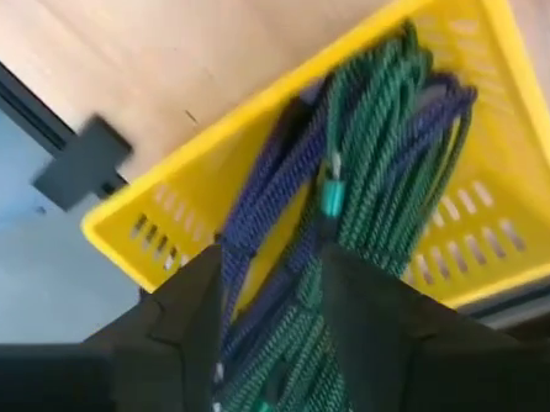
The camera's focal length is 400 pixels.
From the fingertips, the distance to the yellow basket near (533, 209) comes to 112 millimeters.
